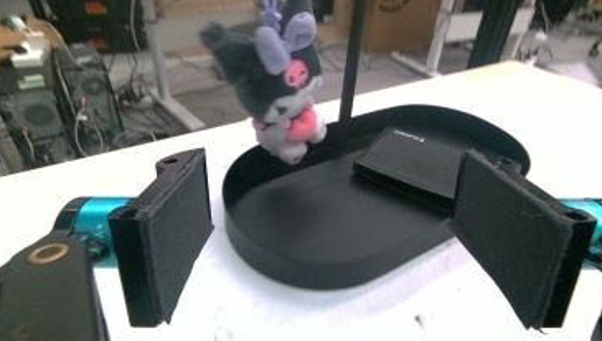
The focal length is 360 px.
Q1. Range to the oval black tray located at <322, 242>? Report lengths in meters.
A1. 0.275

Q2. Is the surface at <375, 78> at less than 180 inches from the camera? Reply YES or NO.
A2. YES

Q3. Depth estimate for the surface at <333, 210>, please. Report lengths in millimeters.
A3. 306

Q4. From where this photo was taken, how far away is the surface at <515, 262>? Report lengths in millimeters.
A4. 80

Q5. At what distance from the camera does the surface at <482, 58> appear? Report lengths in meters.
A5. 1.395

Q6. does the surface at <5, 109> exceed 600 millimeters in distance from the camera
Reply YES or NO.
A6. YES

